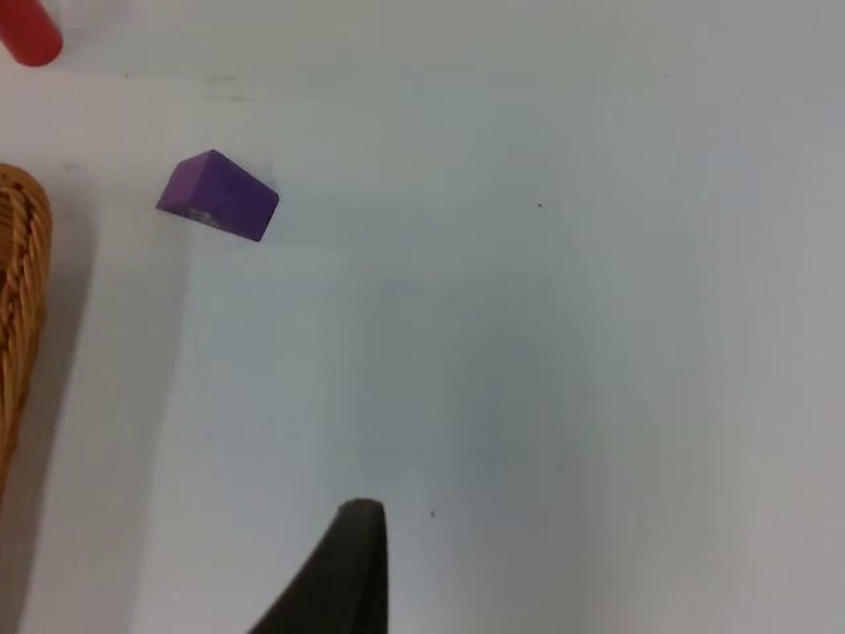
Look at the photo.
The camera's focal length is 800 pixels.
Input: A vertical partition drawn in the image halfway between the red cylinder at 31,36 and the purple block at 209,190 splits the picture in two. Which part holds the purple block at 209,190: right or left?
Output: right
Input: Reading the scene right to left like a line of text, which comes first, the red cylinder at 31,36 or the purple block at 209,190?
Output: the purple block
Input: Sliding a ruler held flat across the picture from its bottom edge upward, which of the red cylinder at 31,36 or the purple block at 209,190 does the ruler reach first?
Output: the purple block
